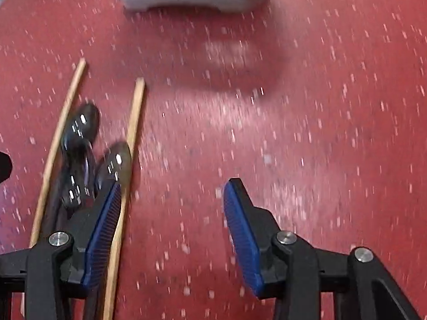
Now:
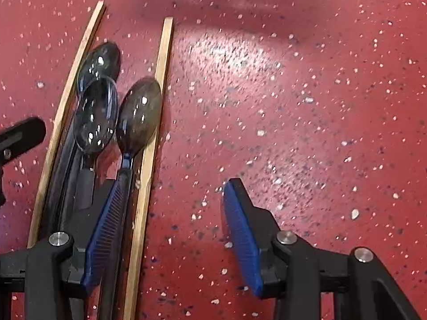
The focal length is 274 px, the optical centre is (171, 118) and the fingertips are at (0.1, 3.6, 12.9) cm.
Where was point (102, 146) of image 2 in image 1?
[81, 202]
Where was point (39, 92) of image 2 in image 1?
[31, 147]
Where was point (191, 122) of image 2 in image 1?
[158, 181]
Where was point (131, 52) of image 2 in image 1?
[108, 114]
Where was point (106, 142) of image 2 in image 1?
[84, 199]
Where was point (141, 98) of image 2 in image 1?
[114, 158]
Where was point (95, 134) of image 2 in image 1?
[75, 192]
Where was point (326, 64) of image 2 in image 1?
[289, 120]
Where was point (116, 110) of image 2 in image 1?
[92, 169]
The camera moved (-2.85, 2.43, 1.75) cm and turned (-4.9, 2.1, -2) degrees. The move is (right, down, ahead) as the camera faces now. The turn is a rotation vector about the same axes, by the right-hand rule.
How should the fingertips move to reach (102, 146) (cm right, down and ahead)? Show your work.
Same point in image 1: (81, 202)
Lens distortion: too large to triangulate
Estimated depth ~ 16.0 cm
Right of the camera = (x - centre x) * depth / focal length = (102 - 171) * 16.0 / 274 = -4.0 cm
Down from the camera = (y - centre y) * depth / focal length = (146 - 118) * 16.0 / 274 = 1.6 cm
From the fingertips = (right, down, depth) - fingertips = (-4.0, 1.6, 16.0) - (0.1, 3.6, 12.9) = (-4.1, -2.0, 3.1) cm
Would closing now pinch that exact spot? no
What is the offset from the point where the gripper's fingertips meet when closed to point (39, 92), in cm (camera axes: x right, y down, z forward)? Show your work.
Same point in image 1: (31, 147)
Lens distortion: too large to triangulate
Estimated depth ~ 20.7 cm
Right of the camera ~ -10.9 cm
Down from the camera ~ -2.2 cm
From the fingertips = (right, down, depth) - fingertips = (-10.9, -2.2, 20.7) - (0.1, 3.6, 12.9) = (-11.0, -5.8, 7.8) cm
Would closing now pinch that exact spot? no
